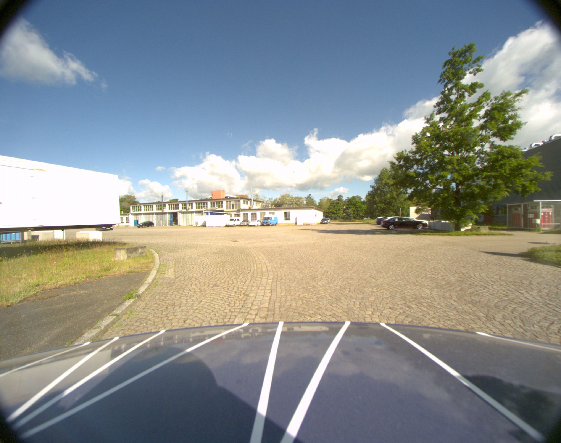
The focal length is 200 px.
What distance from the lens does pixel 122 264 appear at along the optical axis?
7091mm

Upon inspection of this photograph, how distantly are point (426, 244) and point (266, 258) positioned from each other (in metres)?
8.57

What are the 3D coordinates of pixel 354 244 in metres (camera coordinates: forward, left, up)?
(11.69, -4.31, -1.20)

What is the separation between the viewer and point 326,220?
167ft

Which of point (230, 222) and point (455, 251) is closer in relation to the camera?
point (455, 251)

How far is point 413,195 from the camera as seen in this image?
16017mm

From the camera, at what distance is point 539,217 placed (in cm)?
1469

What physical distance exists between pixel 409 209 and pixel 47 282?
216ft

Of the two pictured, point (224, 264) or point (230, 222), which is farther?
point (230, 222)

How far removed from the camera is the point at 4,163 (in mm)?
6702

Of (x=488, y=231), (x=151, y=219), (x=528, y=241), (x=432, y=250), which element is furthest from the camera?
(x=151, y=219)

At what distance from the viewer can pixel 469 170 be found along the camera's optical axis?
1338 centimetres

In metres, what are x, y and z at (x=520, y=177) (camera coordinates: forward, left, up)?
(11.94, -14.48, 2.81)

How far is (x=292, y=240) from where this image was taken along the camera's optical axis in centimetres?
1417

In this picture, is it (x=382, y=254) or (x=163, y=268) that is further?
(x=382, y=254)

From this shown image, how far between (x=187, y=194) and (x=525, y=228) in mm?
61594

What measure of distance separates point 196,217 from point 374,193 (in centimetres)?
4308

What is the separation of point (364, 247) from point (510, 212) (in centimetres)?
1717

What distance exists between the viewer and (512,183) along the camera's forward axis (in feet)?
45.1

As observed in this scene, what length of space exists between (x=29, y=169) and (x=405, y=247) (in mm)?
16061

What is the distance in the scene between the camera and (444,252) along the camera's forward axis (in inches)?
327

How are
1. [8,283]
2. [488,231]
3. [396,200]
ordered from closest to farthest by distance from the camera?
[8,283]
[488,231]
[396,200]

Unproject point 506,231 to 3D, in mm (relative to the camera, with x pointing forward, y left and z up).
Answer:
(15327, -17461, -599)
